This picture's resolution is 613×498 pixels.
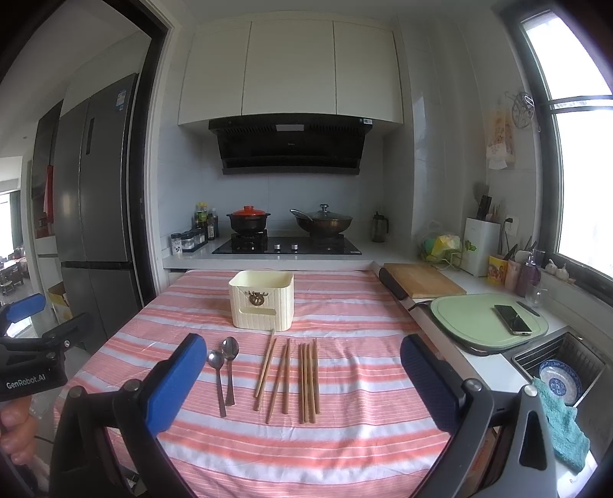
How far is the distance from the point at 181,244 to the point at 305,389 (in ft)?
3.28

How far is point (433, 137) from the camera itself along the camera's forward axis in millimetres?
953

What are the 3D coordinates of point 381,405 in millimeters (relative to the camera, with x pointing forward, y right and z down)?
(351, 141, 254)

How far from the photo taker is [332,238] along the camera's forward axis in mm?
1265

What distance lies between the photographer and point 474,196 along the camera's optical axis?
87.5 cm

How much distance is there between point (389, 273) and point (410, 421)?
61.8 centimetres

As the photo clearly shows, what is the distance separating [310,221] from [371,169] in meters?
0.67

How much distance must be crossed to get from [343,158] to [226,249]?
2.882ft

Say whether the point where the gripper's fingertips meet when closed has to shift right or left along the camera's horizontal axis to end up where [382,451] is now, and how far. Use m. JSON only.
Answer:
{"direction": "right", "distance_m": 0.118}

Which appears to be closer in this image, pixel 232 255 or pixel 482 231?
pixel 482 231

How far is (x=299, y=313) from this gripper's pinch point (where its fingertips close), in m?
0.57

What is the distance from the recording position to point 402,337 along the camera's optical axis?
556mm

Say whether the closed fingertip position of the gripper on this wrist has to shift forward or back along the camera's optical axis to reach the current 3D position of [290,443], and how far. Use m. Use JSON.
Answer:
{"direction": "forward", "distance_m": 0.149}

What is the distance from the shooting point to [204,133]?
1.28 meters

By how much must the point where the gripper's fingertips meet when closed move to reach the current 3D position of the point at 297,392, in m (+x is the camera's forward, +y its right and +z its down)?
(0.265, -0.010, 0.202)

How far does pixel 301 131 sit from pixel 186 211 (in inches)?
32.90

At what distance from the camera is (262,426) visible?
0.31 metres

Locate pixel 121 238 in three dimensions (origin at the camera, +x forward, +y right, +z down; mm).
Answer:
(934, -925, -136)

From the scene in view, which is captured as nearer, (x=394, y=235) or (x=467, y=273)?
(x=467, y=273)

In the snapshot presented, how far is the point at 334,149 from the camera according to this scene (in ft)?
4.25

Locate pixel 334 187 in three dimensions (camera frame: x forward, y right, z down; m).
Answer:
(1.510, 0.215, -0.517)

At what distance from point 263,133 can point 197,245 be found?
0.75m

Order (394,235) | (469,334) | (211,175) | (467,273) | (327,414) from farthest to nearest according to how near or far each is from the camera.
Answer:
(211,175) → (394,235) → (467,273) → (469,334) → (327,414)

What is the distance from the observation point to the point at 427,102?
89.3 cm

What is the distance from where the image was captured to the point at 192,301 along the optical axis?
736 millimetres

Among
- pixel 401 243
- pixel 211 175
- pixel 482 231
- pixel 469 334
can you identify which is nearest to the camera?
pixel 469 334

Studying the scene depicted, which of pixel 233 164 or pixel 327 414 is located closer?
pixel 327 414
